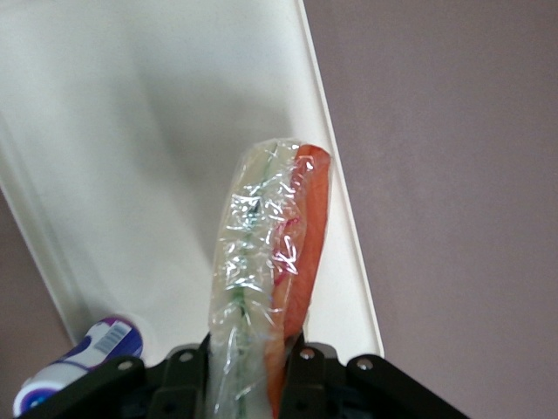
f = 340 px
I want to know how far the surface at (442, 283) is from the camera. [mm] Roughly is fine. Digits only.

280

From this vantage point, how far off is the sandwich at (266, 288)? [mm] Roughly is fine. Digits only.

137

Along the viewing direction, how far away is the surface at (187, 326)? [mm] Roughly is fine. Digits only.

302

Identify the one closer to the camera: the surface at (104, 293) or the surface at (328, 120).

surface at (328, 120)

